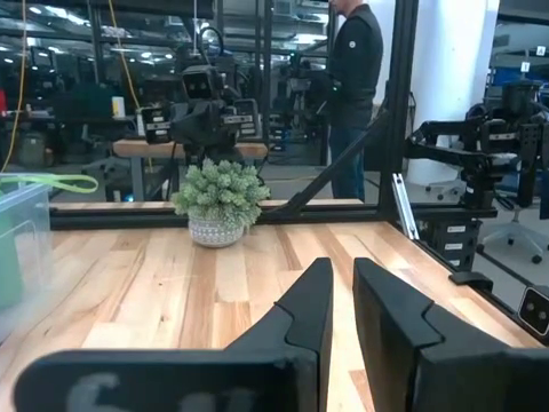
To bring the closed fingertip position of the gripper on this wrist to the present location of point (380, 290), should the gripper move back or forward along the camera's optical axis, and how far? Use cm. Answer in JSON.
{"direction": "back", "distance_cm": 2.8}

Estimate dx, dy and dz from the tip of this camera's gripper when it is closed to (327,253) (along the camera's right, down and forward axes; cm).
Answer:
(7.2, 6.2, 53.0)

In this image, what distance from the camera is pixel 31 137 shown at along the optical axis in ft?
14.357

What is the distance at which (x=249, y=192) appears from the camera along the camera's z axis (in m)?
0.623

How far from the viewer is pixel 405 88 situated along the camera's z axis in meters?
0.718

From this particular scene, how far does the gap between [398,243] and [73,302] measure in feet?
1.718

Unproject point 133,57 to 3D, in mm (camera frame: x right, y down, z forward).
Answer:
(-1441, -1526, 3981)

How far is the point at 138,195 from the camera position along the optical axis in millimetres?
2072

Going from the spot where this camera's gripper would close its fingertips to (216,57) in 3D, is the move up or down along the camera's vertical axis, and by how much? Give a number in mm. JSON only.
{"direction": "up", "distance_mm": 268}

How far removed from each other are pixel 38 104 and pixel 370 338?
500.1cm

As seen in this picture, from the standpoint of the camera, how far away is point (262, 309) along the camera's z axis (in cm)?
46.5

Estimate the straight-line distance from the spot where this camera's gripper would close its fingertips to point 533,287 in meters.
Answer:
0.413

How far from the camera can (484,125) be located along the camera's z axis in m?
0.766

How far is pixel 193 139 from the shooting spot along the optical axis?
21.79 inches

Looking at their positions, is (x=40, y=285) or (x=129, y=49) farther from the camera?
(x=129, y=49)

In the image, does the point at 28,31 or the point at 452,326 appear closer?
the point at 452,326

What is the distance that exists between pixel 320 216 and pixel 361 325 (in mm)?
704

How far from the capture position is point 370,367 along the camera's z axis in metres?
0.085

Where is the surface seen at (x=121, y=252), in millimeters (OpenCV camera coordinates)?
(-248, 76, 634)

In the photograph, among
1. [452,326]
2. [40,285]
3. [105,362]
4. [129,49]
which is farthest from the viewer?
[129,49]

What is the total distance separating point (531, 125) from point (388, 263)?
1.331 ft

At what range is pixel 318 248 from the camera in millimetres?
654

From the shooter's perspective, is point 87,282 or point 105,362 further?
point 87,282

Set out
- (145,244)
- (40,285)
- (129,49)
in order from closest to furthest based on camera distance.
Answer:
(40,285)
(145,244)
(129,49)

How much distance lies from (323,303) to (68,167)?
4912 mm

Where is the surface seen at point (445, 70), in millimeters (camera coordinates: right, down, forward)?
(1705, -1353, 3535)

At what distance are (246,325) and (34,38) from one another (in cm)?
476.9
